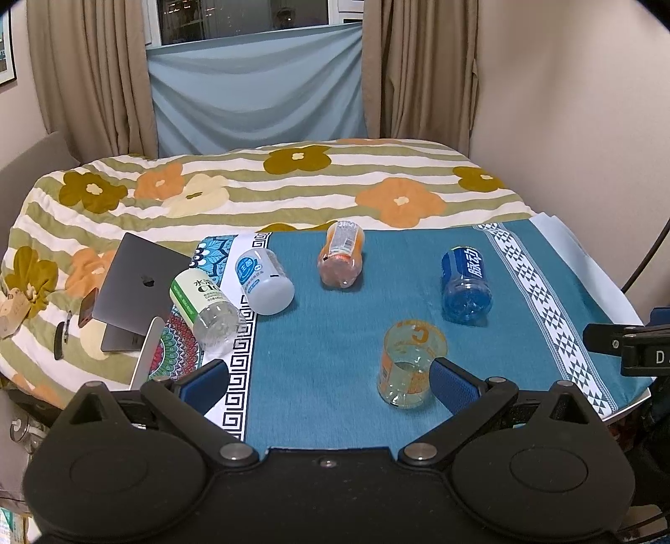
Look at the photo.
pale blue cloth (x, y) - x=256, y=92
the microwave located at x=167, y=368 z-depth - microwave not visible
grey closed laptop (x, y) - x=138, y=285
distance camera to the teal tabletop located at x=318, y=335 - 381mm
closest to lens, the spot at pixel x=267, y=110 or the spot at pixel x=434, y=279 - the spot at pixel x=434, y=279
